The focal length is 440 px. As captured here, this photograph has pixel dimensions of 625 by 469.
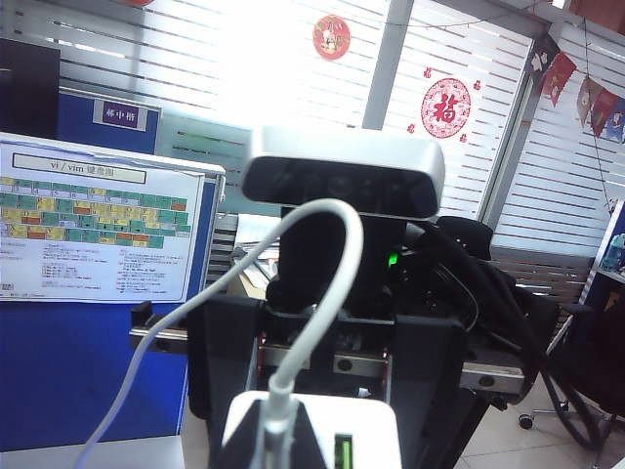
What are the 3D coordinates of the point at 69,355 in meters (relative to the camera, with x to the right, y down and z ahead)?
(-0.341, 0.162, 0.606)

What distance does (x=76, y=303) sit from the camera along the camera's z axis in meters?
0.587

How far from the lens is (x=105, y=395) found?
63.4cm

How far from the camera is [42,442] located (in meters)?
0.623

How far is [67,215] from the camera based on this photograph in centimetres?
54.8

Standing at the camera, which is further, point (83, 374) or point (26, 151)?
point (83, 374)

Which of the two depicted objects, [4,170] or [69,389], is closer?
[4,170]

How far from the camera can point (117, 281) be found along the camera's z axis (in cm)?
58.7

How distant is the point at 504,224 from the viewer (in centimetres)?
225.7

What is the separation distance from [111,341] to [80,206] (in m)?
0.195

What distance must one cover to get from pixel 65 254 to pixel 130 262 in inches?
2.96

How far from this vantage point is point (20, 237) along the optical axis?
54.1 cm

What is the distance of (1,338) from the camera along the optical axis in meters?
0.576

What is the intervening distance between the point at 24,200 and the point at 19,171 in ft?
0.115

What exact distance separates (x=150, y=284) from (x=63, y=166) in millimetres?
181

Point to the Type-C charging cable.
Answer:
(337, 283)

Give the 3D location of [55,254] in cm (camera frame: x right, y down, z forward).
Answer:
(-33.3, 2.4, 55.8)
